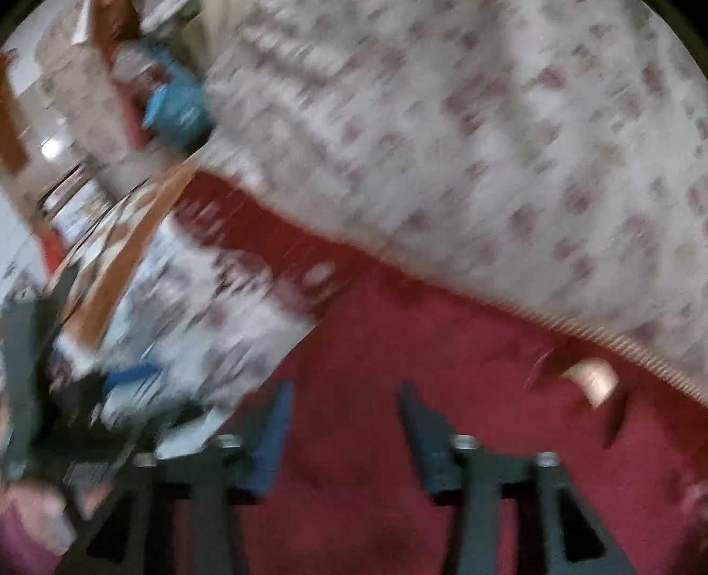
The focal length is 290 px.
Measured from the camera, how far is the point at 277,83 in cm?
39.7

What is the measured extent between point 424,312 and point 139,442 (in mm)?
223

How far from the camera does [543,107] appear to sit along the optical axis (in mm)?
175

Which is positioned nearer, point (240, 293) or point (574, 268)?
point (574, 268)

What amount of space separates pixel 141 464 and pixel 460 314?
23.1 centimetres

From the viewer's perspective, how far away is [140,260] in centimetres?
36.3

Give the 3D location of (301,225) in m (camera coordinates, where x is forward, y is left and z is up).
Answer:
(0.420, 0.078, 0.094)

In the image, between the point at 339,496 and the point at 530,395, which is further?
the point at 530,395

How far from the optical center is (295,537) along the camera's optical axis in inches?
4.86

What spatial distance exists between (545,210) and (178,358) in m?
0.408

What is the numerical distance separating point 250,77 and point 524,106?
0.498m

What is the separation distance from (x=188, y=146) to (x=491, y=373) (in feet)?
3.556

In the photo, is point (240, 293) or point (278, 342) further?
point (240, 293)

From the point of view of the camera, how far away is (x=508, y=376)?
179mm

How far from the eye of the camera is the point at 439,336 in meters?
0.217

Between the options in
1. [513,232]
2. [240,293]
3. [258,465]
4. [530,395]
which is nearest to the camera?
[258,465]

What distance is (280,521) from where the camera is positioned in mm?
132

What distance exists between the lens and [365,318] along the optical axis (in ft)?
0.755

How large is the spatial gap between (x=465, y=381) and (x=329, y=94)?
394 mm

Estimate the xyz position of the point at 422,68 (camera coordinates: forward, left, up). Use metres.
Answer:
(0.245, -0.077, 0.244)

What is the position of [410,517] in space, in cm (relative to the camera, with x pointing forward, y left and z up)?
(12.3, -3.4, -12.9)

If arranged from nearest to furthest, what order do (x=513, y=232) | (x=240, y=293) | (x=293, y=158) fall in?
(x=513, y=232) → (x=240, y=293) → (x=293, y=158)

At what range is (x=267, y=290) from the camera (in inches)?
13.28
